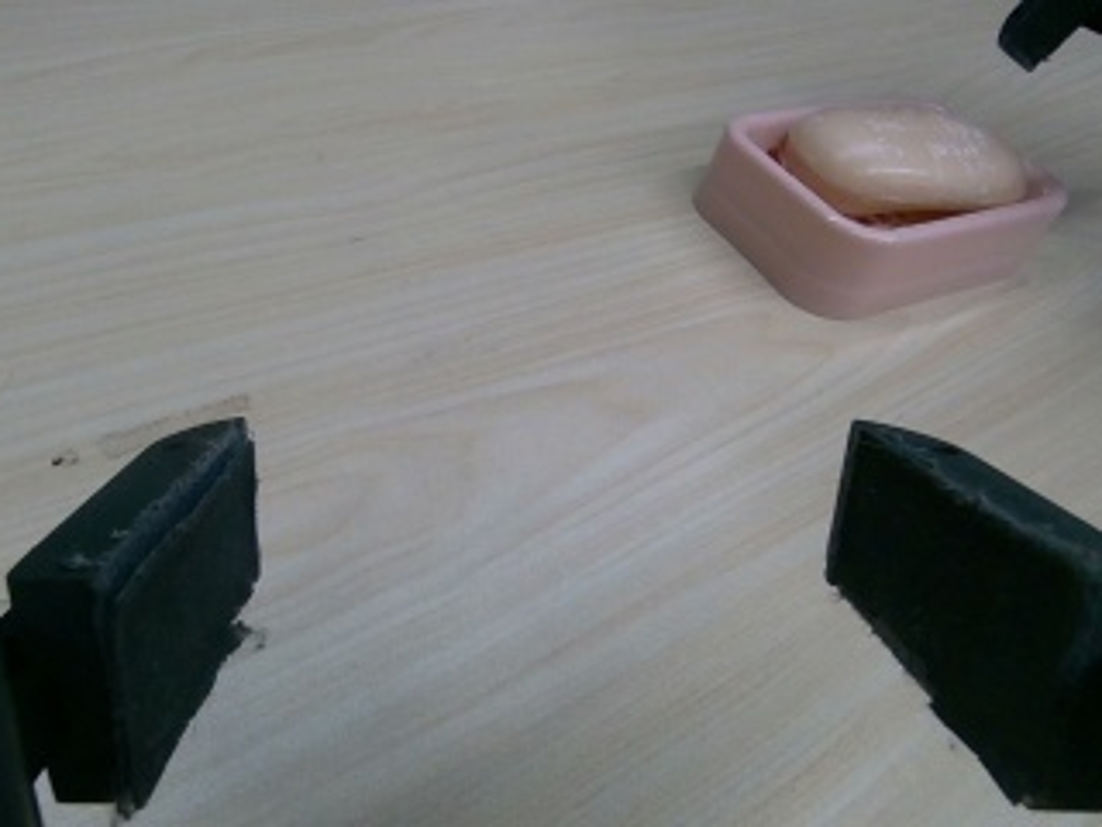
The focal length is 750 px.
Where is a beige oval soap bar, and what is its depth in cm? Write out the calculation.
Pixel: (886, 160)
Endpoints: (783, 161), (1017, 161)
Size in the image = 1017 − 783 = 234 px
Physical size ≈ 8.8 cm
Distance = focal length × physical size / size in the image = 750 × 8.8 / 234 = 28.2 cm
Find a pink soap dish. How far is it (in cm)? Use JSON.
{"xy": [845, 267], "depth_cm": 25.4}
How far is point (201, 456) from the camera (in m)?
0.08
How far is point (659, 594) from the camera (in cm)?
18.6
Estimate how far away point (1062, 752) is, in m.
0.07
